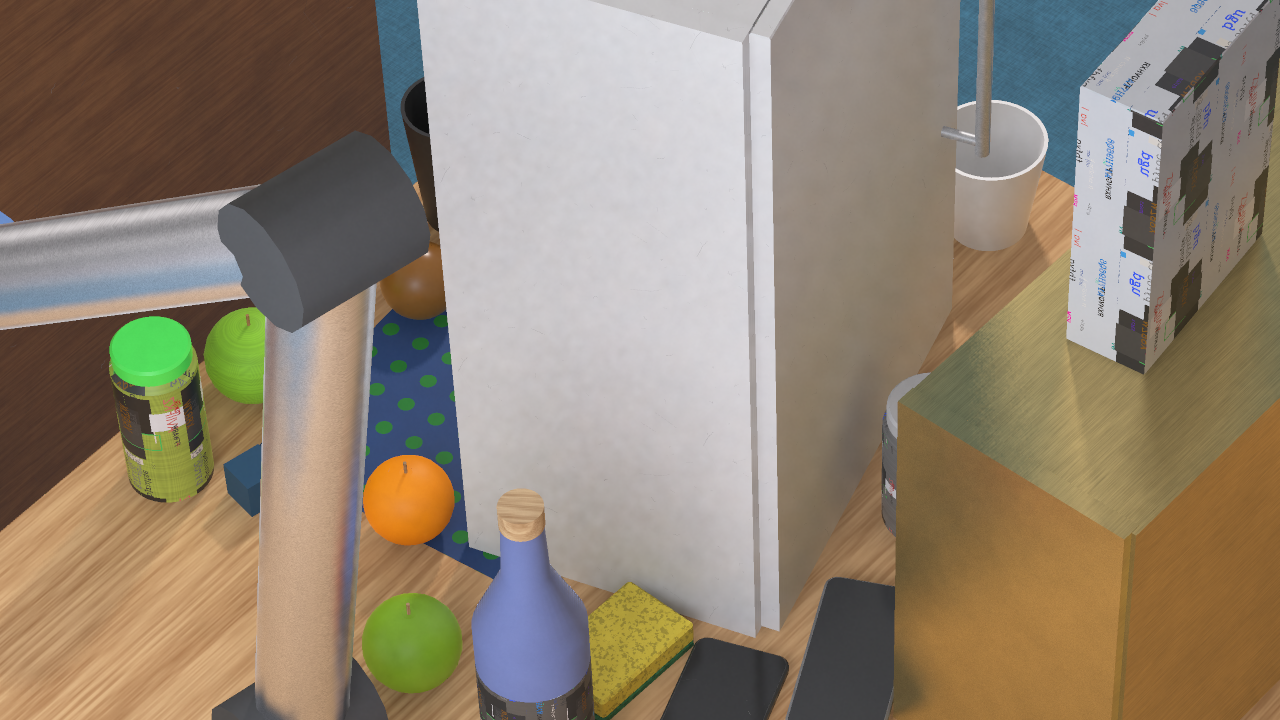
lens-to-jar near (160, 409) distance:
3.10 meters
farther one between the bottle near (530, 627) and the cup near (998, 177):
the cup
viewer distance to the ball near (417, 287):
3.25 meters
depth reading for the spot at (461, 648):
3.04 meters
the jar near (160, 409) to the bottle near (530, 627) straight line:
0.41 meters
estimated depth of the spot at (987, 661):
2.90 meters
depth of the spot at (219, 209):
2.44 meters
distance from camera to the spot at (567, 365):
2.95 meters
